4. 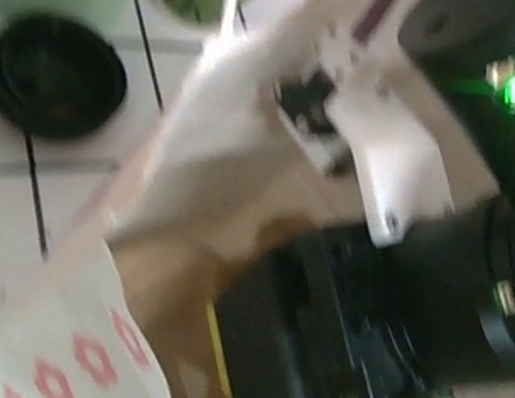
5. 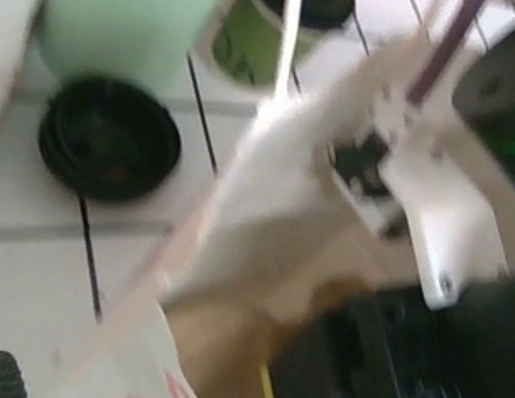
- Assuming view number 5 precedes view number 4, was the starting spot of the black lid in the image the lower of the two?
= yes
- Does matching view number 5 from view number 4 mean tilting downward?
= no
